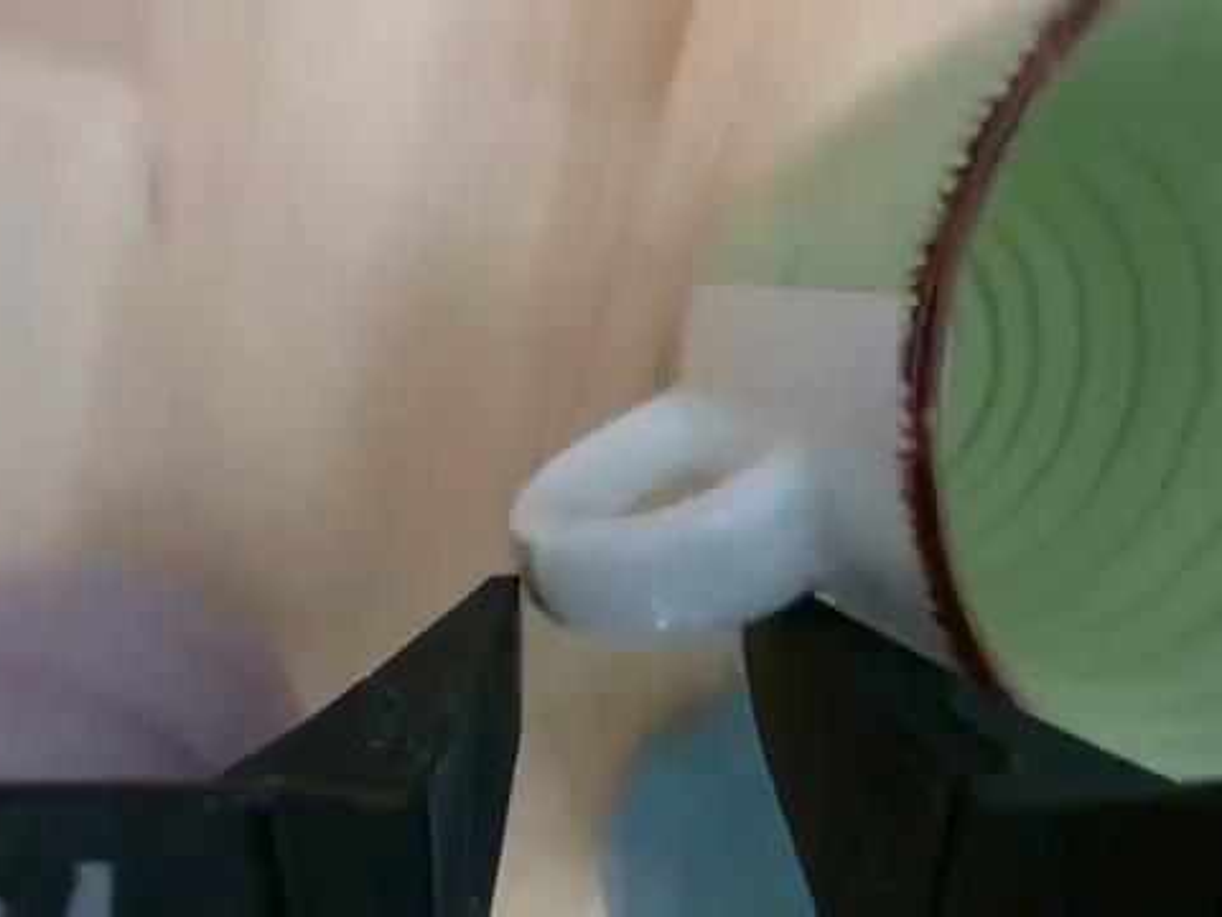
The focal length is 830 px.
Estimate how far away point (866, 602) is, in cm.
8.2
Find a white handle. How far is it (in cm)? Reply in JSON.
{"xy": [686, 569], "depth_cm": 8.4}
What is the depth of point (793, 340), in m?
0.086
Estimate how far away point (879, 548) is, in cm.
7.7
